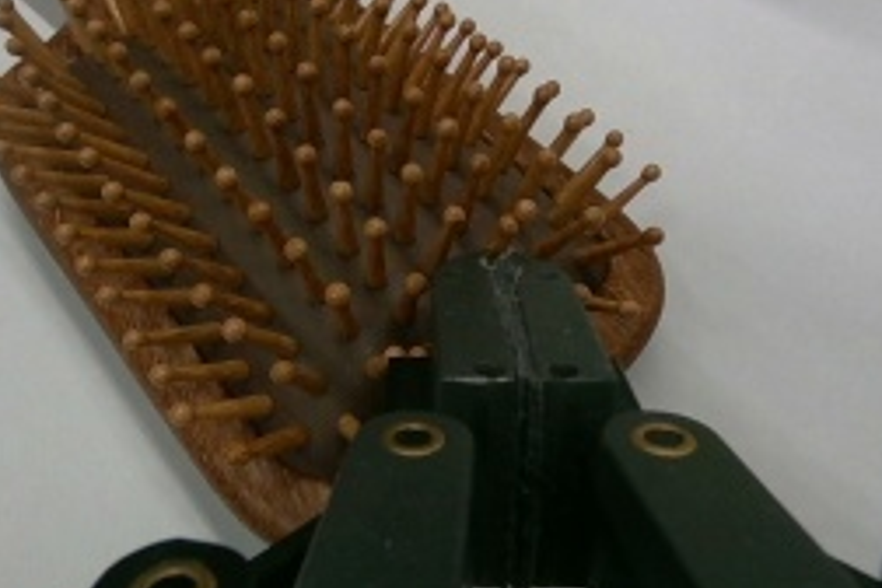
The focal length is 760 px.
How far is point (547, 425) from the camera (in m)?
0.075
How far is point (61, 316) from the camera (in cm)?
13.7
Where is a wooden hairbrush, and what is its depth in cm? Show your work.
Pixel: (264, 145)
Endpoints: (53, 256), (429, 0)
Apparent size = sqrt((429 - 53)^2 + (256 - 0)^2) = 455 px
Actual size: about 8.2 cm
Distance from the camera = focal length * actual size / apparent size = 760 * 8.2 / 455 = 13.7 cm
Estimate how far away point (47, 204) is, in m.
0.119
